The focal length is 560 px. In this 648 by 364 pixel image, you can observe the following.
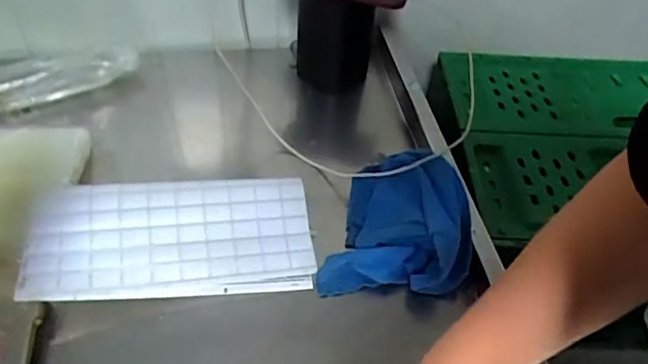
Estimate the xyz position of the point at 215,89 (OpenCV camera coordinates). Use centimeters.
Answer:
(-15.9, -13.6, 82.8)

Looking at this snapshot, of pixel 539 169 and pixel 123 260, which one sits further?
pixel 539 169

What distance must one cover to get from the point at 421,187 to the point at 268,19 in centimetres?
37.3

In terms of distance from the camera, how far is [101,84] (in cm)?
75.6

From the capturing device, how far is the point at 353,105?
33.05 inches

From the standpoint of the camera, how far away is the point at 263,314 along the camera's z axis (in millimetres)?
552

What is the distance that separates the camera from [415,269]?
0.582 meters

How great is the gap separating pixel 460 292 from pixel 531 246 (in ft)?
0.636

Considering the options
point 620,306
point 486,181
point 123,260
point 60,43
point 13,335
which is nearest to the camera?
point 620,306

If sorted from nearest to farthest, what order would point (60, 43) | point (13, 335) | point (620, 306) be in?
point (620, 306) → point (13, 335) → point (60, 43)

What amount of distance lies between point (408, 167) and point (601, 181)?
0.248 meters

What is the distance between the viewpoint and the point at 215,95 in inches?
33.09

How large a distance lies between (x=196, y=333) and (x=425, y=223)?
0.249 metres

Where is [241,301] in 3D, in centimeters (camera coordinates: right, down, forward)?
(-8.2, 11.8, 55.7)

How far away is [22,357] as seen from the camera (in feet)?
1.589

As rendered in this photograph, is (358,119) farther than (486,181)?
Yes

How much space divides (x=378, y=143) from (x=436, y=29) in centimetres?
19.3

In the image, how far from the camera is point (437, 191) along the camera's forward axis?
60.3cm

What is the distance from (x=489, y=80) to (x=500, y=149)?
162 millimetres

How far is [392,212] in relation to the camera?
1.992 feet

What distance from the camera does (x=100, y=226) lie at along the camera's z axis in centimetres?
55.2

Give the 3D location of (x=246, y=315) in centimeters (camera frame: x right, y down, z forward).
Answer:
(-7.5, 13.0, 54.8)

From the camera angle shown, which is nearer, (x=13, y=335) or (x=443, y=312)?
(x=13, y=335)
